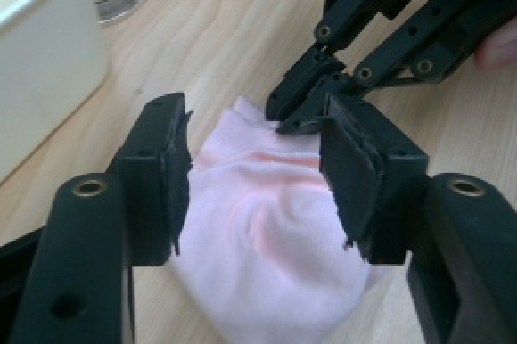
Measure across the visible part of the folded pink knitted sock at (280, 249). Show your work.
Physical size ≈ 9.6 cm
Edge pixels: (201, 150), (339, 323)
Size in pixels = √((339 - 201)² + (323 - 150)²) = 221 px
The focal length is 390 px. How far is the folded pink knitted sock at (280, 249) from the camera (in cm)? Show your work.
Depth = focal length × physical size / size in pixels = 390 × 9.6 / 221 = 16.9 cm
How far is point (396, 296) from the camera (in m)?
0.16
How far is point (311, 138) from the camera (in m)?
0.20
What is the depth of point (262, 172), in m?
0.18
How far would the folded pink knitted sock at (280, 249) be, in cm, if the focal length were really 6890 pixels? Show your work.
Depth = focal length × physical size / size in pixels = 6890 × 9.6 / 221 = 299.3 cm
